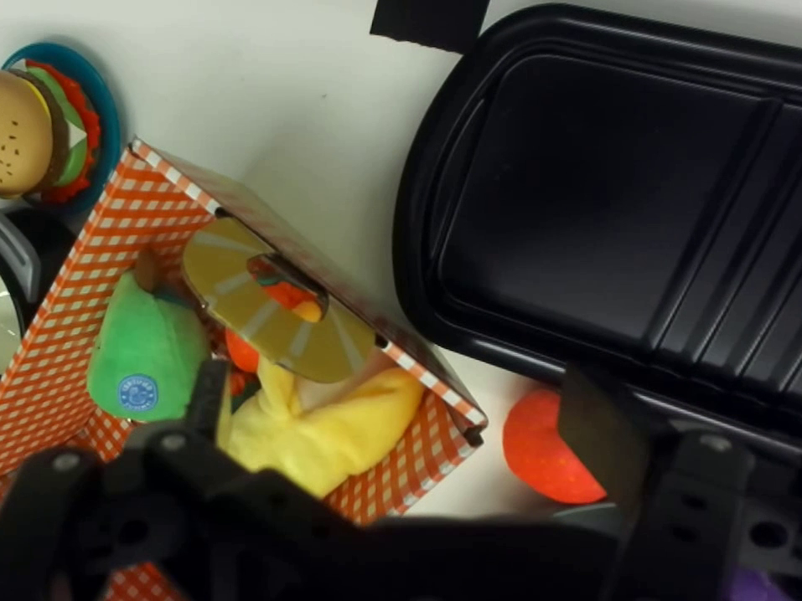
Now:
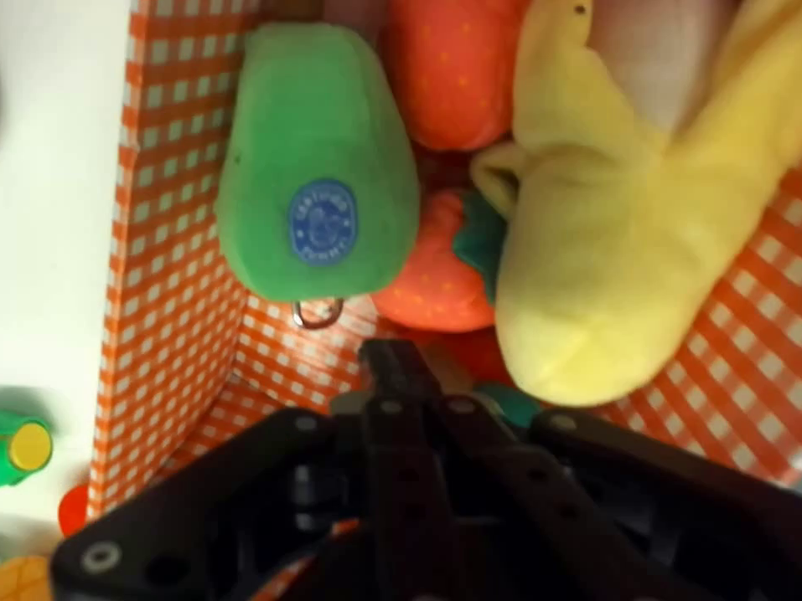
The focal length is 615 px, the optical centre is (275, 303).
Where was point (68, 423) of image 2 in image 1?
hidden
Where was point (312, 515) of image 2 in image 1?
on the gripper
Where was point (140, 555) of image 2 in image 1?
on the gripper
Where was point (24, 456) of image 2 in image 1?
hidden
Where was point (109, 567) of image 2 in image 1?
on the gripper
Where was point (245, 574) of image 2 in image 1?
on the gripper
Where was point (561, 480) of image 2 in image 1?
on the gripper
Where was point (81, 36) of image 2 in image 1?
hidden
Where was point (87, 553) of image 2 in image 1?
on the gripper
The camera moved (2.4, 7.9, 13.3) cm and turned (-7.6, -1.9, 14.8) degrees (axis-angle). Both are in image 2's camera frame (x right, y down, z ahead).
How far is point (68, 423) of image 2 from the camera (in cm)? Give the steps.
In image 1: hidden, so can't triangulate
Depth ≈ 37.4 cm
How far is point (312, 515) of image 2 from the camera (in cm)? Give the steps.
In image 1: it moves with the camera, so can't triangulate
Depth ≈ 12.4 cm
